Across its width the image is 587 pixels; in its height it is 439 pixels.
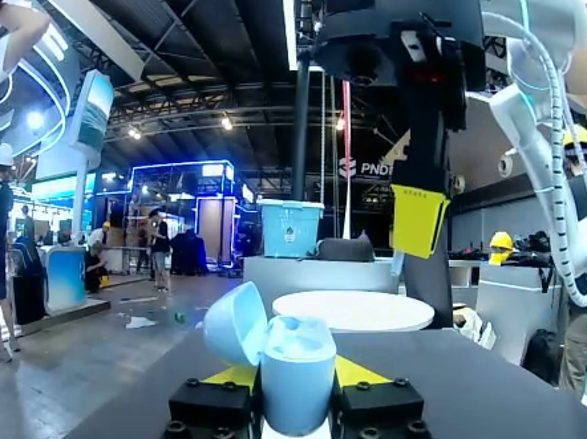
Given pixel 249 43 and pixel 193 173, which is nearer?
pixel 249 43

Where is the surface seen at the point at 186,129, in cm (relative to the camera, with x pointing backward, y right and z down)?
(-637.6, -263.5, -230.2)

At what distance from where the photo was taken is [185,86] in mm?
5997

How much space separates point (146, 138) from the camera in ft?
21.319

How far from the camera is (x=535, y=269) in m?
1.303

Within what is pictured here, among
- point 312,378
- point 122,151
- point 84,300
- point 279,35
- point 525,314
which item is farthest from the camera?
point 122,151

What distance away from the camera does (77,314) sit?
7.112ft

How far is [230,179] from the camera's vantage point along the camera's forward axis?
5.979 metres

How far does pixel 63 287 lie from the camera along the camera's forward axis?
2.106 metres

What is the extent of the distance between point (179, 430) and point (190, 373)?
1.284 feet

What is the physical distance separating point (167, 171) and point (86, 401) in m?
5.733

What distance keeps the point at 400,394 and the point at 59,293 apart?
3189 millimetres

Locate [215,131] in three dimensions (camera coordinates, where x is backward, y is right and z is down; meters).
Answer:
(-6.654, -1.942, -2.246)

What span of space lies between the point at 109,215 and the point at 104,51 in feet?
12.697

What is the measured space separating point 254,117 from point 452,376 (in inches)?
271.02

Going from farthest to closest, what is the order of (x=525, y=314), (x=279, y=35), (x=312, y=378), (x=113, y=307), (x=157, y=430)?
(x=279, y=35) → (x=113, y=307) → (x=525, y=314) → (x=157, y=430) → (x=312, y=378)

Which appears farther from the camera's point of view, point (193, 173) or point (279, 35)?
point (193, 173)

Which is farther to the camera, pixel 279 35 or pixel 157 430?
pixel 279 35

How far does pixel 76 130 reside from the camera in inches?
88.36

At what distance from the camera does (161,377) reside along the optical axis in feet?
1.139

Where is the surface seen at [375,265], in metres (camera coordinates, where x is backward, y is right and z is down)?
(-1.412, 0.430, 0.239)

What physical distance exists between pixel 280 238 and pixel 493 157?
4.330 meters

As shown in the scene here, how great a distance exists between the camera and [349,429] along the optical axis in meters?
0.064
